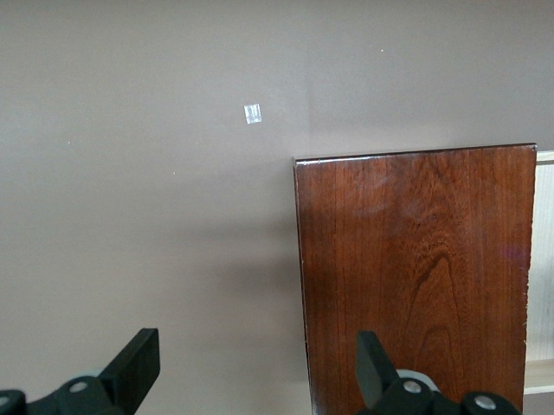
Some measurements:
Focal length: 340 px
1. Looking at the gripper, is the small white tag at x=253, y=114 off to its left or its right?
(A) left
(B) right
(A)
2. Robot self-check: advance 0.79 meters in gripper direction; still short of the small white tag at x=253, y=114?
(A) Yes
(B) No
(B)
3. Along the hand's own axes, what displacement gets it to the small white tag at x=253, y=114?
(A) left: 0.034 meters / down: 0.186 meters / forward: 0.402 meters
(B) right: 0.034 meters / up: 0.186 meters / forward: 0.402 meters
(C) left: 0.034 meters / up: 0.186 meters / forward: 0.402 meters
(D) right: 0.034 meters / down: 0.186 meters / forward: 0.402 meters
(C)
